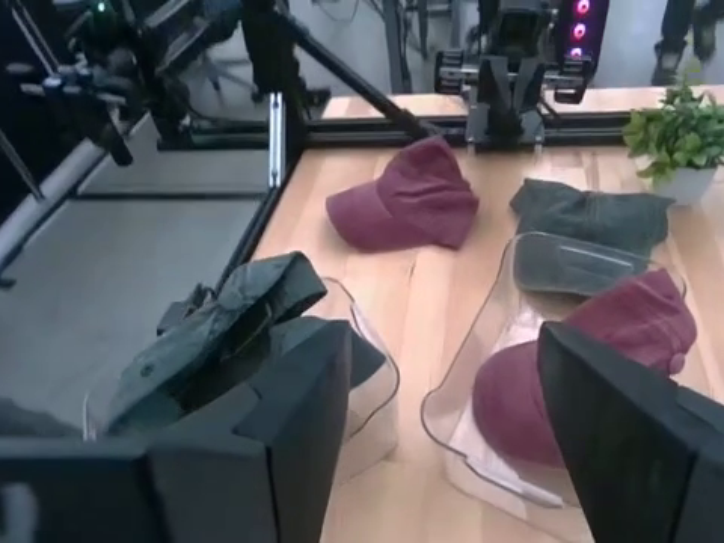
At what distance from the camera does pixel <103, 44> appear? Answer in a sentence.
The z-distance from the camera to pixel <103, 44> is 0.790 meters.
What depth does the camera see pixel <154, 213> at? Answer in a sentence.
The camera is separated from pixel <154, 213> by 2.690 meters.
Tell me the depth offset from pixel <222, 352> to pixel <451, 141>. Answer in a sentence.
Measured from the camera, pixel <451, 141> sits behind pixel <222, 352> by 0.437 meters.
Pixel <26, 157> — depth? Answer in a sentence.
The photo places pixel <26, 157> at a depth of 2.889 meters.
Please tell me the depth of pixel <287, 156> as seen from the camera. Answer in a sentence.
Seen from the camera, pixel <287, 156> lies at a depth of 0.886 meters.
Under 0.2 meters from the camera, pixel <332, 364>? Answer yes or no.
Yes
